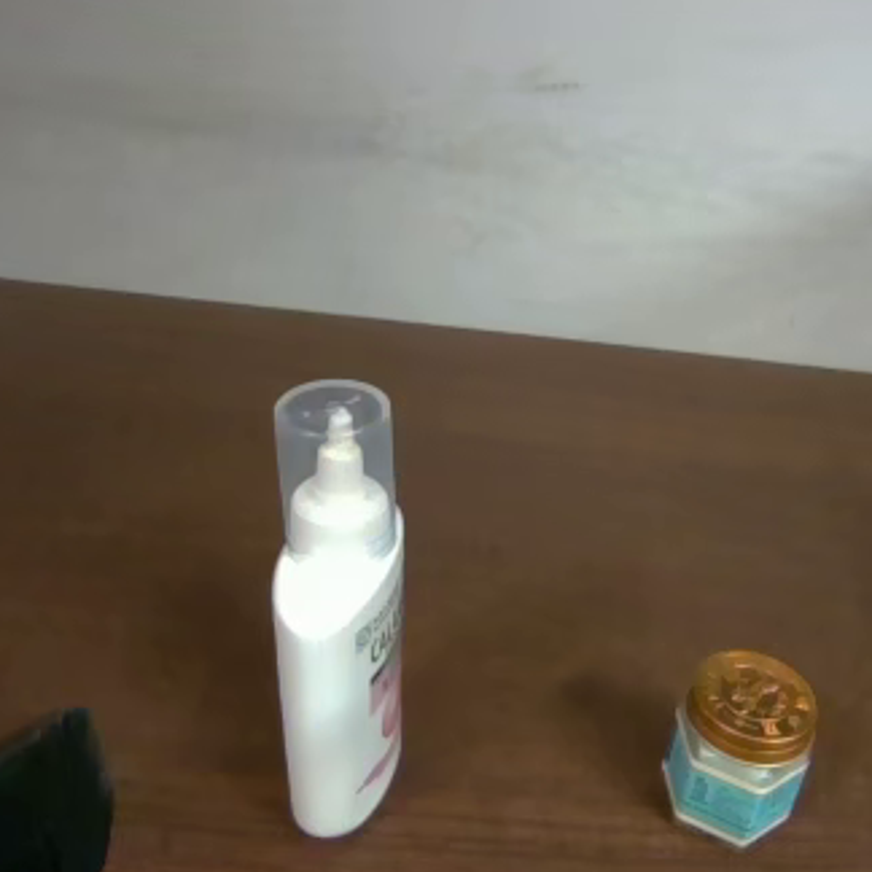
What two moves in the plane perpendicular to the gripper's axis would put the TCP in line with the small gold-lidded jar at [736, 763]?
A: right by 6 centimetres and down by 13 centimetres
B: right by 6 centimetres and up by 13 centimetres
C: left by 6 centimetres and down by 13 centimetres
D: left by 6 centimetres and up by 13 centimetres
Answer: A
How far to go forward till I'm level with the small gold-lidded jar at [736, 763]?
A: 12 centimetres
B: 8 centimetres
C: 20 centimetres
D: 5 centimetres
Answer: A
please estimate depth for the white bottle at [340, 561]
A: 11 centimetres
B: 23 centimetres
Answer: B
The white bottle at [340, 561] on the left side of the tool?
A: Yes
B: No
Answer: A
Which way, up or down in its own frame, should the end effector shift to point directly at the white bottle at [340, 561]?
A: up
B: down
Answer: B
